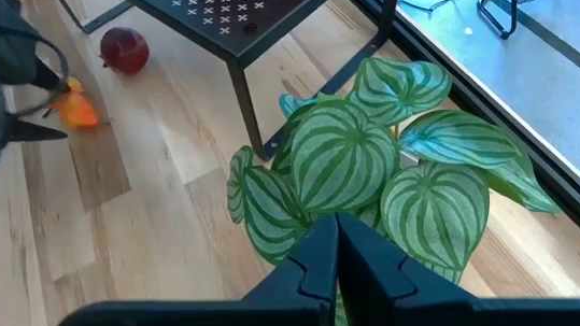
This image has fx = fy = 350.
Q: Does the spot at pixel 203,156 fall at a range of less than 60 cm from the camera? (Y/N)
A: Y
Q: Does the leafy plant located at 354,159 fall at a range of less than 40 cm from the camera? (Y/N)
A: Y
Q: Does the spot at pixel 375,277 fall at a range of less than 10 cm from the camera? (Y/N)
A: Y
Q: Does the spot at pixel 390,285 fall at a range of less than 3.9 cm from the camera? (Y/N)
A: N
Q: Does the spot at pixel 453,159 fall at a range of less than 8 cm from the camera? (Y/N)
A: N
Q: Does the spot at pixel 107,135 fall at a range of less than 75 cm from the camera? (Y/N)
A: Y
